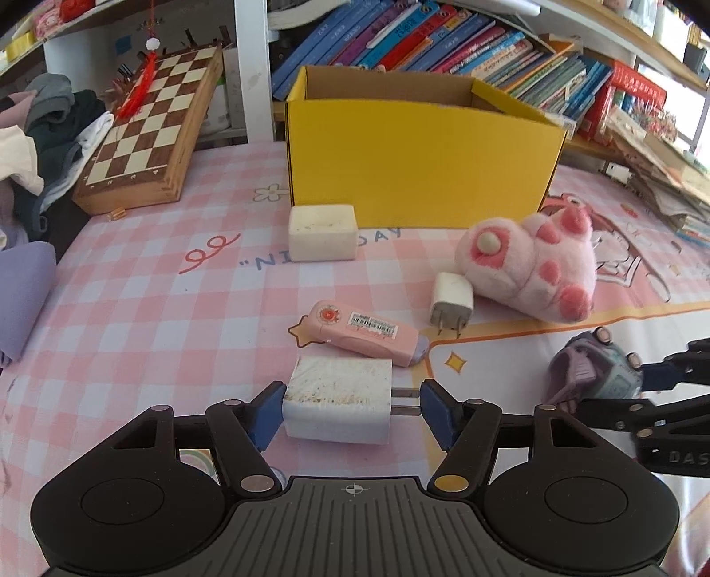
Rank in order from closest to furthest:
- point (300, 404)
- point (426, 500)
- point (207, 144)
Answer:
point (426, 500)
point (300, 404)
point (207, 144)

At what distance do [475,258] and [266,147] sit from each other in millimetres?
346

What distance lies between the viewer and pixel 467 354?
206mm

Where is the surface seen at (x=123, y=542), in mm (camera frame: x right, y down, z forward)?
(-40, 41, 35)

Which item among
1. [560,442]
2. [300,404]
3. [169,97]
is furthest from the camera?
[169,97]

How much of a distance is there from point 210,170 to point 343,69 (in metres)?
0.212

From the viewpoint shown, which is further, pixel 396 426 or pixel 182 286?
pixel 182 286

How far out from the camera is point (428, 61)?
16.26 inches

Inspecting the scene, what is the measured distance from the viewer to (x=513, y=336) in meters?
0.216

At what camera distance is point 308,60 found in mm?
407

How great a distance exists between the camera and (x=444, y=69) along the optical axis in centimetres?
42.0

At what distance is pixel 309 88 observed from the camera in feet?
1.158

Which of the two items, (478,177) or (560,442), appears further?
(478,177)

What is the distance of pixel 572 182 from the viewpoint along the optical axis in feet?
1.370

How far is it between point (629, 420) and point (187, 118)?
47.9 centimetres

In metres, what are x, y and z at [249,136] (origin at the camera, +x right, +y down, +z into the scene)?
(-0.154, -0.245, 0.416)

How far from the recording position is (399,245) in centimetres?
27.6

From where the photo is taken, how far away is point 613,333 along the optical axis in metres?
0.220

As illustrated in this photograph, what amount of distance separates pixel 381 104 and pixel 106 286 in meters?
0.273

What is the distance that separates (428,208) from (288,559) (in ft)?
0.910

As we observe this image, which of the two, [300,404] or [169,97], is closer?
[300,404]

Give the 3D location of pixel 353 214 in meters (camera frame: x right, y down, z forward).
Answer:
(-0.002, -0.073, 0.256)

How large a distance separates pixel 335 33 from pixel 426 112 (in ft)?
1.098
